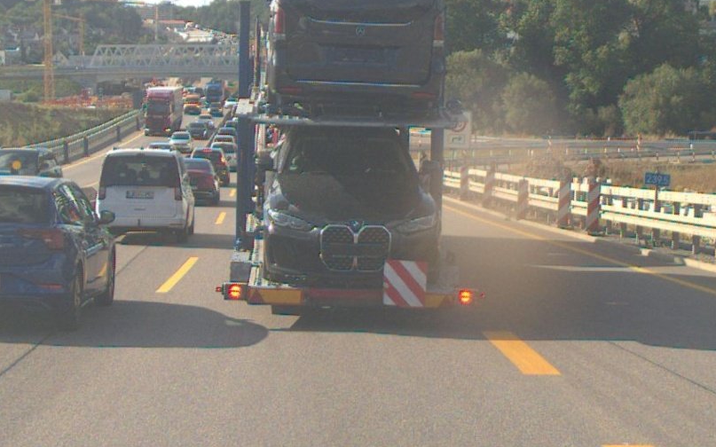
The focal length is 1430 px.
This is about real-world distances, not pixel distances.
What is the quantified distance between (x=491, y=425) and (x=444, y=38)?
358 inches

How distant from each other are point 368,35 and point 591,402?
5.69 meters

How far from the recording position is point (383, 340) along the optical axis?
1337cm

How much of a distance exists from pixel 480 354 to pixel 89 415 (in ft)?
13.4

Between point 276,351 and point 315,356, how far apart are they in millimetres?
478

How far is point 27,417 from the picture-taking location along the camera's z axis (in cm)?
899

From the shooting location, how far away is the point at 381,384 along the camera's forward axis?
10592 mm

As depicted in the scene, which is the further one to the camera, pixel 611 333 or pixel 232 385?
pixel 611 333

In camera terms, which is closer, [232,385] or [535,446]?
[535,446]

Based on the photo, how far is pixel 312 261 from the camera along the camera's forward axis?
46.2 feet

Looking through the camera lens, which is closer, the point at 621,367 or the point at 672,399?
the point at 672,399

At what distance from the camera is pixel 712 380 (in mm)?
11008

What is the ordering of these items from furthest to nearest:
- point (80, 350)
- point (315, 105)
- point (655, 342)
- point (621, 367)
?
point (315, 105) → point (655, 342) → point (80, 350) → point (621, 367)

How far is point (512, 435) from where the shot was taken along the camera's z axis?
8.63m

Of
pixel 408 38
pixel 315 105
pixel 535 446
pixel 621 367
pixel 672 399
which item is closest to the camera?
pixel 535 446

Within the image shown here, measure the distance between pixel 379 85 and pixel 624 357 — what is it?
385 cm

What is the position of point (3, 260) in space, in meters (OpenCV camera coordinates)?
(-3.19, 0.31, 12.89)

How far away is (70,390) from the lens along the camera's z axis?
10111 millimetres

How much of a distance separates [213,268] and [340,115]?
25.0ft

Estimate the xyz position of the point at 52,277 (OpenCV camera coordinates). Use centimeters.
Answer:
(-278, 47, 1300)

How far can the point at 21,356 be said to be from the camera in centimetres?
1258

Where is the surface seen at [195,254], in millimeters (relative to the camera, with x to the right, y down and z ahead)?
(-2901, 523, 25602)

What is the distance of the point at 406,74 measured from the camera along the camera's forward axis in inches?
569
